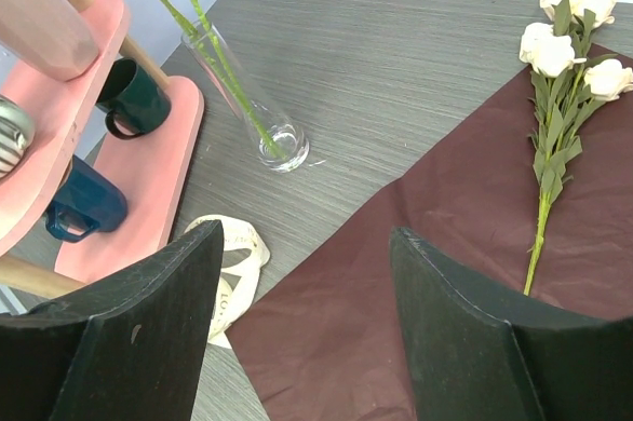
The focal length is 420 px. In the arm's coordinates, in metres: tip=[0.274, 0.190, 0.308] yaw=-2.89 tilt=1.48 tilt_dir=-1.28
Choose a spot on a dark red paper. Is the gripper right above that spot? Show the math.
Dark red paper: at (318, 347)
Where the gripper would land: (428, 377)
Offset right in the image ≈ -0.104 m
Offset up in the image ≈ 0.034 m
Image right, in the arm's axes = (cos(yaw), sin(yaw)) = (cos(-2.89), sin(-2.89)) = (-0.969, -0.249)
Image up, in the arm's axes = (-sin(yaw), cos(yaw)) = (0.249, -0.969)
Move = offset right × image right + offset up × image up = -0.104 × (-0.969, -0.249) + 0.034 × (0.249, -0.969) = (0.109, -0.007) m
New position = tip + move = (0.274, 0.190) + (0.109, -0.007) = (0.383, 0.183) m
Distance to move = √(0.109² + (-0.007)²) = 0.109 m
Lined up (within 0.02 m)? 0.109 ≥ 0.02, so no
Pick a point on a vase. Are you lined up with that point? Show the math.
Vase: at (280, 141)
Where the gripper would land: (428, 377)
Offset right in the image ≈ -0.137 m
Offset up in the image ≈ 0.275 m
Image right, in the arm's axes = (cos(yaw), sin(yaw)) = (cos(-2.89), sin(-2.89)) = (-0.969, -0.249)
Image up, in the arm's axes = (-sin(yaw), cos(yaw)) = (0.249, -0.969)
Move = offset right × image right + offset up × image up = -0.137 × (-0.969, -0.249) + 0.275 × (0.249, -0.969) = (0.201, -0.232) m
New position = tip + move = (0.274, 0.190) + (0.201, -0.232) = (0.475, -0.042) m
Distance to move = √(0.201² + (-0.232)²) = 0.307 m
Lined up (within 0.02 m)? 0.307 ≥ 0.02, so no
